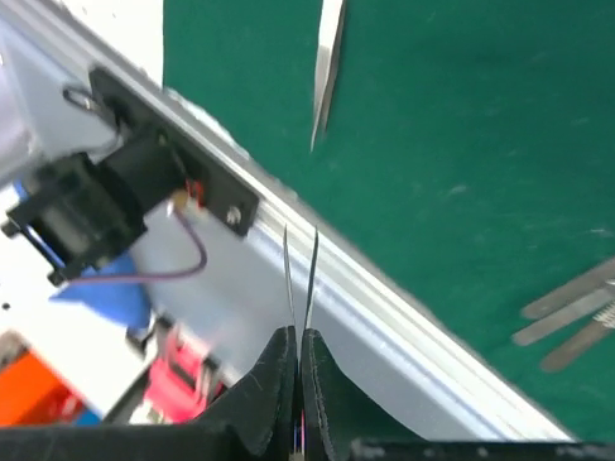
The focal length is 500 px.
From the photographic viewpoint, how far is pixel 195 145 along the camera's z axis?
1.438ft

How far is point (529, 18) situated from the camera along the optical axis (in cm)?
20.4

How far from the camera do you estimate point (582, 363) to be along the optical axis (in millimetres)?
309

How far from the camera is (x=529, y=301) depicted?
304 mm

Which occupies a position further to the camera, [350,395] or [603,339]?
[603,339]

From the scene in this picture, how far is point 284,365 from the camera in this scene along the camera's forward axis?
0.325ft

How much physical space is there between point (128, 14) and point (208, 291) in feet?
1.277

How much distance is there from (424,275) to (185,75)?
234 millimetres

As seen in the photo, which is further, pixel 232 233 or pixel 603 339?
pixel 232 233

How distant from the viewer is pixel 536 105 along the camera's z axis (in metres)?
0.226

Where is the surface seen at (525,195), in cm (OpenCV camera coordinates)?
(11.3, -1.8, 25.9)

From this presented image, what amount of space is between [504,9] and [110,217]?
30.3 cm

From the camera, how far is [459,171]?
276 millimetres

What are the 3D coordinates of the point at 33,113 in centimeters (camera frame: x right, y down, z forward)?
(-36.8, -15.7, 67.1)

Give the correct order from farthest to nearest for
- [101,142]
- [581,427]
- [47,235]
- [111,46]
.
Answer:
[101,142], [111,46], [47,235], [581,427]

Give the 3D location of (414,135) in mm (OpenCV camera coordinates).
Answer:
(60, -52, 280)

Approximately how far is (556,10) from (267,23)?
0.160 meters

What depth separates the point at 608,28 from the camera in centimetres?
18.9

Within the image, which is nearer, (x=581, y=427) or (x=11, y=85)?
(x=581, y=427)

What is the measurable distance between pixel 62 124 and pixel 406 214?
0.493 m

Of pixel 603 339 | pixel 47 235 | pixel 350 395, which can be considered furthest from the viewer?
pixel 47 235

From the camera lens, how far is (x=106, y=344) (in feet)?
4.393

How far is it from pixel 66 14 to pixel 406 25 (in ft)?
1.130
